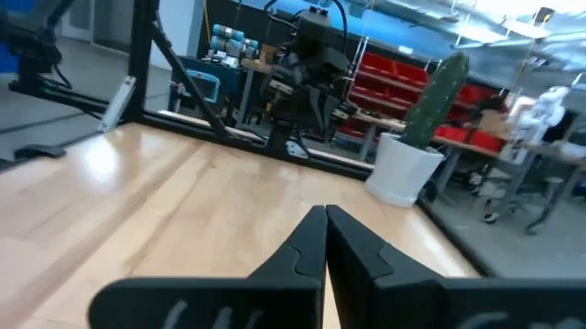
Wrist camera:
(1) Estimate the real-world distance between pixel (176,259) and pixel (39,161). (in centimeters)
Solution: 30 centimeters
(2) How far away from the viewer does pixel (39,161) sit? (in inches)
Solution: 18 inches
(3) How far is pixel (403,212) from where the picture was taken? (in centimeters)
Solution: 66 centimeters
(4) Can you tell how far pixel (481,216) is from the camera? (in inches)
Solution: 138 inches
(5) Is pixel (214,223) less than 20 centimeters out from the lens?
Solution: No
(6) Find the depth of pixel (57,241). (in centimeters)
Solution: 31 centimeters
